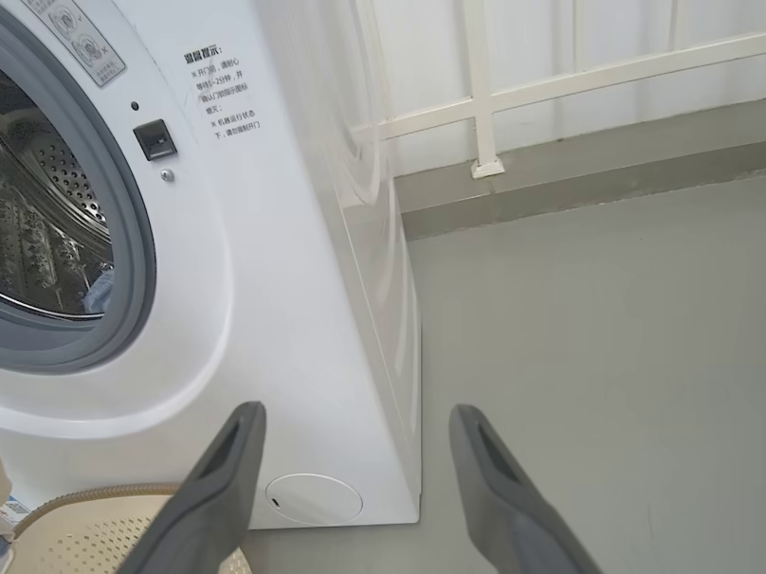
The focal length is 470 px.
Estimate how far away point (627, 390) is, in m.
0.60
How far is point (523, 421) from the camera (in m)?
0.61
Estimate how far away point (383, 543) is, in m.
0.53
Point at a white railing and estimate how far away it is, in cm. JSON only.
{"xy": [596, 79], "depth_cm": 92.1}
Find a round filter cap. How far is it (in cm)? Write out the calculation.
Pixel: (313, 496)
Edges: (267, 500), (361, 500)
Size in the image = 361 - 267 = 94 px
True size: about 10.7 cm
Depth = focal length * true size / size in the image = 470 * 10.7 / 94 = 53.5 cm
